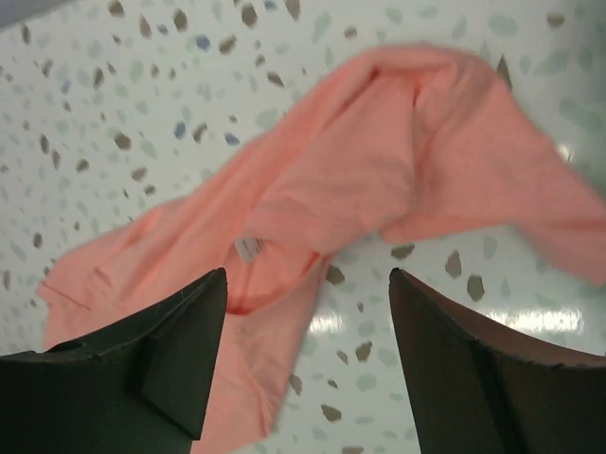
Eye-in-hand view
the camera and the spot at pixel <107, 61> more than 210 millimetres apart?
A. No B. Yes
B
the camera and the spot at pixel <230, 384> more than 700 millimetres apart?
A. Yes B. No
B
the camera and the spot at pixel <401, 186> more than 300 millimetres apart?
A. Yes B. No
B
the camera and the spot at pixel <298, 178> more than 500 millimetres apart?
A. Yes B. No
B
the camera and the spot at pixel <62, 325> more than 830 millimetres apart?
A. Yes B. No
B
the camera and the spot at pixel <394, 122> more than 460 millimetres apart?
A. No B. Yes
A
